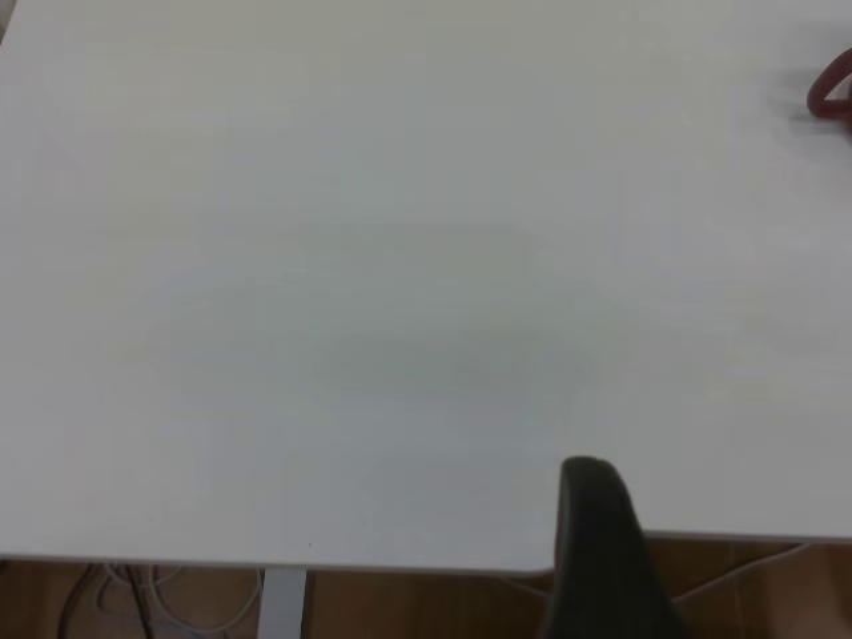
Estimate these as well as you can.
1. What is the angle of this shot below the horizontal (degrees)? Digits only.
64
